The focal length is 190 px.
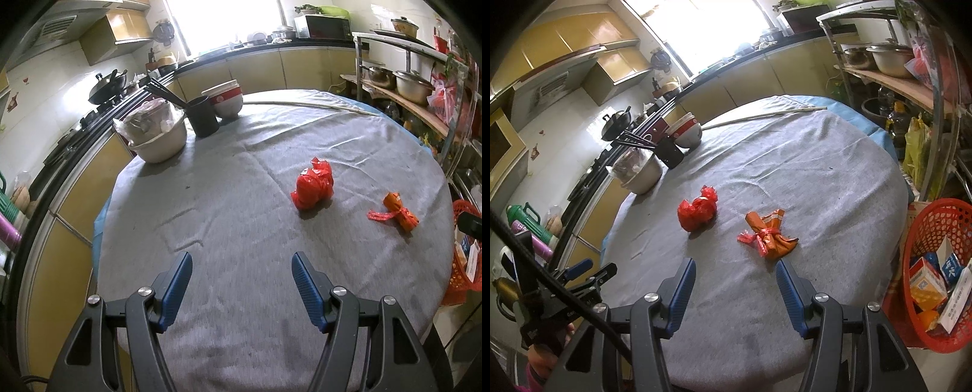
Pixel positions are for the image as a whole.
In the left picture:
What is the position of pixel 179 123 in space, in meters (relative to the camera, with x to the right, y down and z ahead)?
(-0.158, -0.215, 0.424)

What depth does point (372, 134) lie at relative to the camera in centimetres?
33.5

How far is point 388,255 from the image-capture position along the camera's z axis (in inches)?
7.20

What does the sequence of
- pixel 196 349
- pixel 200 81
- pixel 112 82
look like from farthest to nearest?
pixel 200 81 > pixel 112 82 > pixel 196 349

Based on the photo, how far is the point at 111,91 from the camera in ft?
2.493

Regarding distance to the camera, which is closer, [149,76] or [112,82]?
[112,82]

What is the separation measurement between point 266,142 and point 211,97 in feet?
0.719

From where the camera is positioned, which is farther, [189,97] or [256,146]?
[189,97]

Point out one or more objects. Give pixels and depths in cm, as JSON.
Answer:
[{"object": "orange wrapper", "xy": [398, 212], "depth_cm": 19.1}, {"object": "covered pot", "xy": [156, 136], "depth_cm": 39.5}, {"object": "black cup", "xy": [205, 116], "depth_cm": 45.5}, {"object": "crumpled red bag", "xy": [314, 188], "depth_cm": 23.1}, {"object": "grey cloth", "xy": [241, 187], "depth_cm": 32.6}]

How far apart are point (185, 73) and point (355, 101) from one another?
1317mm

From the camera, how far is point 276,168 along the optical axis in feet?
1.101

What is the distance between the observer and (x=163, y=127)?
0.392 metres

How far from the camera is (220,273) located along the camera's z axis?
236 mm

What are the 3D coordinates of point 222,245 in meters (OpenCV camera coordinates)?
(-0.027, 0.055, 0.263)

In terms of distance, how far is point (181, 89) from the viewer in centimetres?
126.6

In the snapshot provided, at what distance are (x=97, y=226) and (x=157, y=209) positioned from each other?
19.9cm

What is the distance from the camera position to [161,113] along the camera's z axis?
384 millimetres

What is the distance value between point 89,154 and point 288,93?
73.9 centimetres
